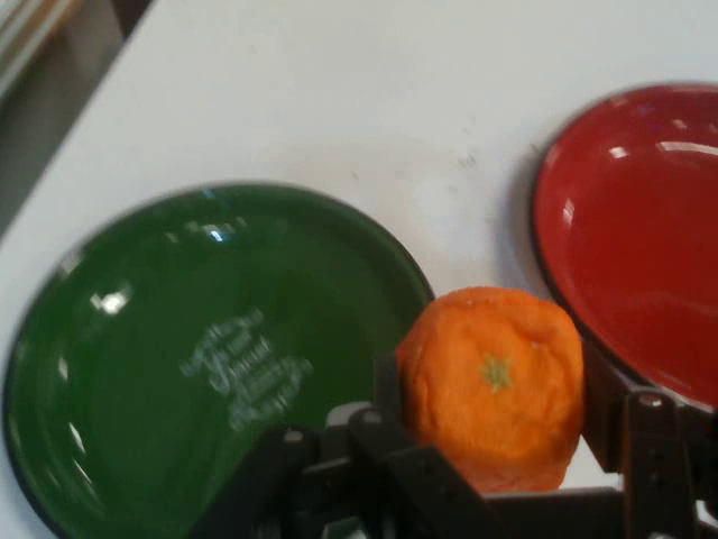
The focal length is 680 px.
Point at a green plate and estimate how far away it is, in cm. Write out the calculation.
Pixel: (135, 371)
Endpoints: (17, 477), (366, 217)
Size in pixels = sqrt((366 - 17)**2 + (477 - 217)**2) = 435 px
Actual size ~ 22.2 cm
Depth = focal length * actual size / size in pixels = 680 * 22.2 / 435 = 34.7 cm
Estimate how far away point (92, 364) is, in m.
0.37
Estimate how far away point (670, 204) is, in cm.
44.1
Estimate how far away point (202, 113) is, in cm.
47.5
